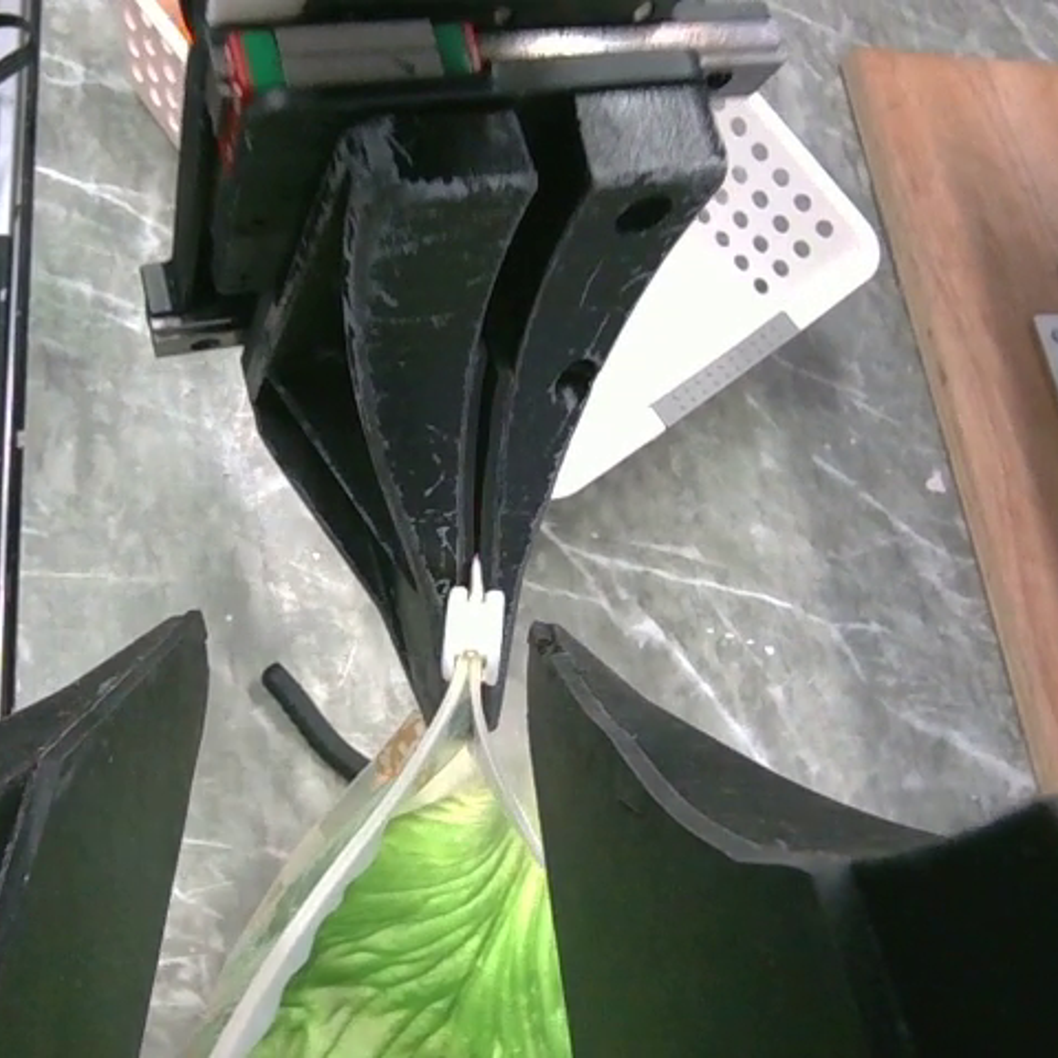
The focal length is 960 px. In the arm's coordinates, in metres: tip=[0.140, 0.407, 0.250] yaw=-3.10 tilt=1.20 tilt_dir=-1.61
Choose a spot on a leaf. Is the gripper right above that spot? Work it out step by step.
Leaf: at (439, 929)
Spot straight below the gripper: (262, 766)
Error right in the image ~ 0.027 m
Error up in the image ~ -0.046 m
Image right, in the arm's axes = (cos(yaw), sin(yaw)) = (cos(-3.10), sin(-3.10)) = (-0.999, -0.042)
Image up, in the arm's axes = (-sin(yaw), cos(yaw)) = (0.042, -0.999)
Move = error right * image right + error up * image up = 0.027 * (-0.999, -0.042) + (-0.046) * (0.042, -0.999) = (-0.029, 0.045) m
New position = tip + move = (0.140, 0.407) + (-0.029, 0.045) = (0.111, 0.452) m
Length of the move = sqrt((-0.029)**2 + 0.045**2) = 0.054 m
Lined up (within 0.02 m)? 0.054 >= 0.02, so no
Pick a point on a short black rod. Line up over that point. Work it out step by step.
Short black rod: at (305, 715)
Spot straight below the gripper: (262, 766)
Error right in the image ~ 0.015 m
Error up in the image ~ 0.018 m
Image right, in the arm's axes = (cos(yaw), sin(yaw)) = (cos(-3.10), sin(-3.10)) = (-0.999, -0.042)
Image up, in the arm's axes = (-sin(yaw), cos(yaw)) = (0.042, -0.999)
Move = error right * image right + error up * image up = 0.015 * (-0.999, -0.042) + 0.018 * (0.042, -0.999) = (-0.014, -0.019) m
New position = tip + move = (0.140, 0.407) + (-0.014, -0.019) = (0.126, 0.388) m
Length of the move = sqrt((-0.014)**2 + (-0.019)**2) = 0.024 m
Already lined up (within 0.02 m)? 0.024 >= 0.02, so no
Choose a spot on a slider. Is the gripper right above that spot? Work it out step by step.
Slider: at (472, 624)
Spot straight below the gripper: (262, 766)
Error right in the image ~ 0.022 m
Error up in the image ~ 0.007 m
Image right, in the arm's axes = (cos(yaw), sin(yaw)) = (cos(-3.10), sin(-3.10)) = (-0.999, -0.042)
Image up, in the arm's axes = (-sin(yaw), cos(yaw)) = (0.042, -0.999)
Move = error right * image right + error up * image up = 0.022 * (-0.999, -0.042) + 0.007 * (0.042, -0.999) = (-0.022, -0.008) m
New position = tip + move = (0.140, 0.407) + (-0.022, -0.008) = (0.118, 0.399) m
Length of the move = sqrt((-0.022)**2 + (-0.008)**2) = 0.023 m
Lined up (within 0.02 m)? 0.023 >= 0.02, so no
